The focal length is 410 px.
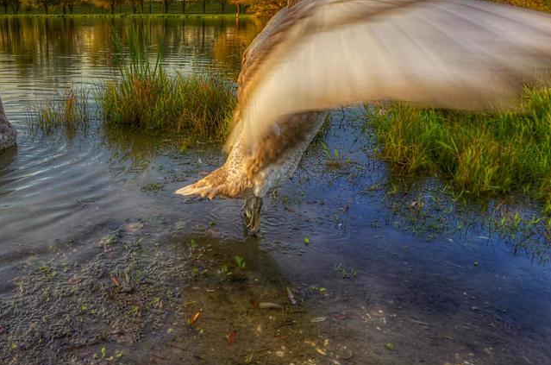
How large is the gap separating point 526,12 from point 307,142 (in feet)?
6.52

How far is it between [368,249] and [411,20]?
10.0 ft

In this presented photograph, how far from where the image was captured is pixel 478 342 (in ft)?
11.5

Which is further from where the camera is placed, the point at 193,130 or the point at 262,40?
the point at 193,130

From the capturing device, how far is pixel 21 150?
6.28 m

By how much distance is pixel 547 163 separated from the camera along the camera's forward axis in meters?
6.44

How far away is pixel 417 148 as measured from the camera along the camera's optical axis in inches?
266

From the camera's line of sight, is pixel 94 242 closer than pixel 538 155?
Yes

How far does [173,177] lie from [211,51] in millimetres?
17462

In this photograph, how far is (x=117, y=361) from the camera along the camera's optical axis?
2672 mm

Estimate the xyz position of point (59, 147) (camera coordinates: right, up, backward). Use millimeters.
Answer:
(-3911, 573, -6575)

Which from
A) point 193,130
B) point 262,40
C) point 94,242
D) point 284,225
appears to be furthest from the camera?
point 193,130

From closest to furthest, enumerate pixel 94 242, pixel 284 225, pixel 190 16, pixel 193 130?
pixel 94 242 < pixel 284 225 < pixel 193 130 < pixel 190 16

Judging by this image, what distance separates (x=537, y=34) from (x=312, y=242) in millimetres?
3028

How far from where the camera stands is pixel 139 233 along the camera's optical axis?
4.23 m

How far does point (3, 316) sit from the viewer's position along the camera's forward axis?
2785mm

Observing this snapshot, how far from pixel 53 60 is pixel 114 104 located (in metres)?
11.0

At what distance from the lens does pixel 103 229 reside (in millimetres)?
4212

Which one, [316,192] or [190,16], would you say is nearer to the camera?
[316,192]

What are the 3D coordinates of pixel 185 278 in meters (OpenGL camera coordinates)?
(-0.84, -0.80, -3.65)

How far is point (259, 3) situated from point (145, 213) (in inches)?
1649

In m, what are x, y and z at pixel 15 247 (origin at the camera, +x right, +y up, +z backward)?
(-2.65, -0.70, -3.70)

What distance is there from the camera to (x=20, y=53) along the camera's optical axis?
17913 millimetres
